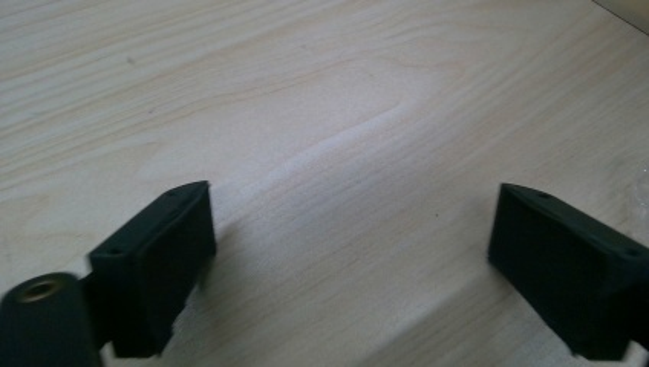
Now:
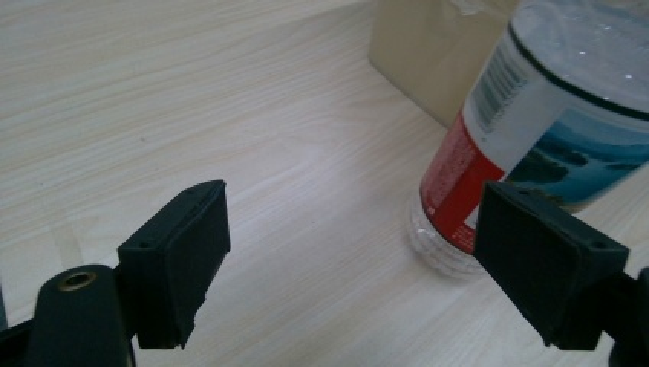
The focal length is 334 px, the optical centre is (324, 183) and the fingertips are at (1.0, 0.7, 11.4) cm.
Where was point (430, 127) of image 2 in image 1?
[631, 42]
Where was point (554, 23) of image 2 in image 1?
out of view
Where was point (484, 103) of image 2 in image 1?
out of view
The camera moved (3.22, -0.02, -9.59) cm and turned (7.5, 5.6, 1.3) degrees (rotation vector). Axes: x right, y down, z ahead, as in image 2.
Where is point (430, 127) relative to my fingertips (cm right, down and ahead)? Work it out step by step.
Same point in image 1: (631, 42)
Lens distortion: small
With the camera's turn undone = (631, 42) rotated by (-7.5, -5.6, -1.3) degrees = (562, 94)
Shift in x = 562 - 430 = 132 px
Pixels from centre = 562 - 324 = 238 px
Depth = (focal length * move right - pixels from centre * move ahead) / shift = (334 * 3.22 - 238 * (-9.59)) / 132 = (1075.48 - (-2282.42)) / 132 = 3357.9 / 132 = 25.4 cm
Right of the camera = (x - centre x) * depth / focal length = (430 - 324) * 25.4 / 334 = 8.1 cm
Down from the camera = (y - centre y) * depth / focal length = (127 - 183) * 25.4 / 334 = -4.3 cm
From the fingertips = (right, down, depth) - fingertips = (8.1, -4.3, 25.4) - (1.0, 0.7, 11.4) = (7.1, -5.0, 14.0) cm
Between the fingers? no
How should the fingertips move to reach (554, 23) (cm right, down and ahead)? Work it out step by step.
Same point in image 1: out of view, so can't triangulate
Estimated depth ≈ 10.2 cm
Right of the camera = (x - centre x) * depth / focal length = (554 - 324) * 10.2 / 334 = 7.0 cm
Down from the camera = (y - centre y) * depth / focal length = (23 - 183) * 10.2 / 334 = -4.9 cm
From the fingertips = (right, down, depth) - fingertips = (7.0, -4.9, 10.2) - (1.0, 0.7, 11.4) = (6.0, -5.6, -1.2) cm
Between the fingers? no
